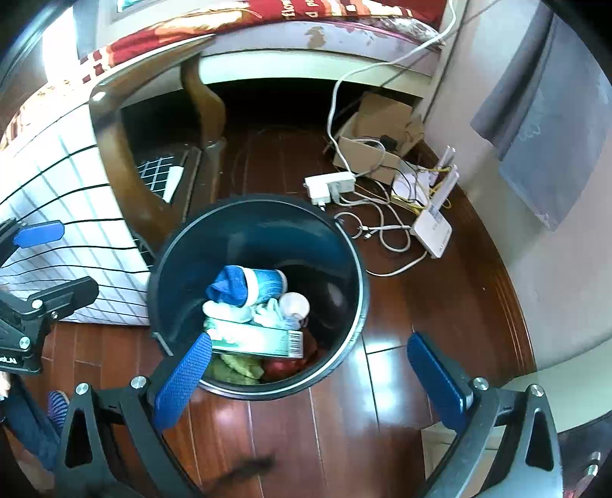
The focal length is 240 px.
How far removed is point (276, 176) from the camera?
669 millimetres

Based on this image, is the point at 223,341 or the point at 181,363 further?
the point at 223,341

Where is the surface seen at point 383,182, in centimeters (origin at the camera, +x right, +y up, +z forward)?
(23.1, 25.6, 67.7)

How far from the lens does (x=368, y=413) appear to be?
376 millimetres

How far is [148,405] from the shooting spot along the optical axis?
0.057 m

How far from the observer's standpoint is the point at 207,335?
0.102m

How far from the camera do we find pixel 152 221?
23.0cm

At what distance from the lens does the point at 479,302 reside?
51.4 cm

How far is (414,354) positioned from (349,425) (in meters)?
0.368

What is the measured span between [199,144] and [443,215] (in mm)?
789

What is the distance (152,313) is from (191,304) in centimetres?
11.1

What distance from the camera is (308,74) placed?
1.782 ft

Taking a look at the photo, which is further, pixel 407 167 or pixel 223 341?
pixel 407 167

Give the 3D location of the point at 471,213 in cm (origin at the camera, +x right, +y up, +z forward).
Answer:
(51.2, 15.9, 59.9)

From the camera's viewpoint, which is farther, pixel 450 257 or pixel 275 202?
pixel 450 257

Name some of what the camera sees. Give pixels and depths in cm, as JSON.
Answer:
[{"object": "dark red wooden floor", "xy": [344, 428], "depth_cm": 35.9}, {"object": "open brown cardboard box", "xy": [369, 150], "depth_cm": 61.7}, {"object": "white power strip", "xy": [330, 186], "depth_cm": 59.3}, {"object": "small white cup", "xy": [294, 304], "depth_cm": 38.6}, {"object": "carton", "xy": [256, 338], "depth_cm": 27.7}]

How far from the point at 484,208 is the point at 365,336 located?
528mm

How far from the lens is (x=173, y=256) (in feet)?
0.814
